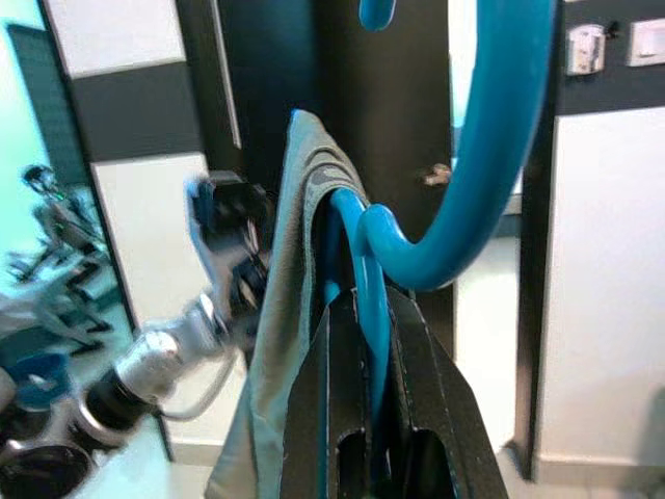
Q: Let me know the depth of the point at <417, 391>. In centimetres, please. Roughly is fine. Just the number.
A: 7
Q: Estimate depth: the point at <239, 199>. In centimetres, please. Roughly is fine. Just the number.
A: 35
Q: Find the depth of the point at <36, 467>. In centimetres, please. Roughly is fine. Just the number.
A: 33
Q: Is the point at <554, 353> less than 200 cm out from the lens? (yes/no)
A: yes
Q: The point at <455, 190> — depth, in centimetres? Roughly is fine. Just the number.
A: 6
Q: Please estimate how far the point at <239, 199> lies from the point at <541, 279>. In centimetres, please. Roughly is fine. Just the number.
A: 86
